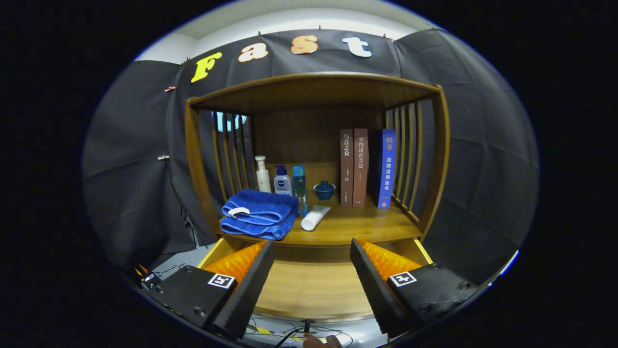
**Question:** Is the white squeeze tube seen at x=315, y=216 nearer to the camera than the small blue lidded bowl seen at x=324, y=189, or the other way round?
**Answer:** the white squeeze tube

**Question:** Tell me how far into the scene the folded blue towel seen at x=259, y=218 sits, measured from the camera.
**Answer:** 34.8 cm

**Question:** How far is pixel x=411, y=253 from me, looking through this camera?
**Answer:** 29.3 cm

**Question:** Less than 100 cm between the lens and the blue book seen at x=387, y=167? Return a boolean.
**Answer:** true

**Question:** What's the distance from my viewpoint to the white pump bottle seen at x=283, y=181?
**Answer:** 54.0 cm

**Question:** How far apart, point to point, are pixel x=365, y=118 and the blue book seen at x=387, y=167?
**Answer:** 27.6 cm

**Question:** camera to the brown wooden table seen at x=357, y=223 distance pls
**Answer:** 38.6 cm

